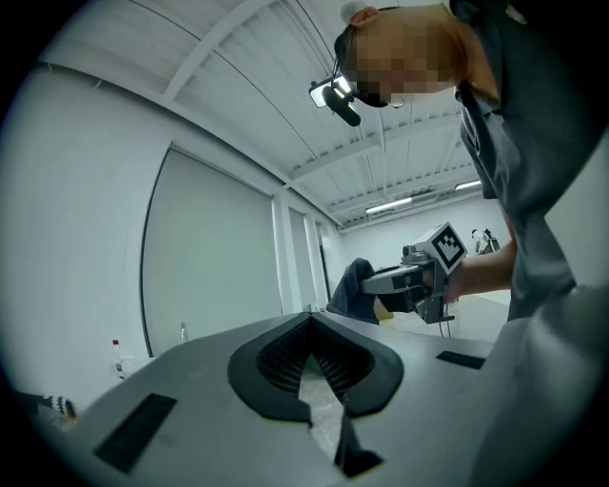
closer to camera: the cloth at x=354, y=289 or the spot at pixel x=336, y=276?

the cloth at x=354, y=289

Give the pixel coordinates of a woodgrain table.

not in view

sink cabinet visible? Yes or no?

no

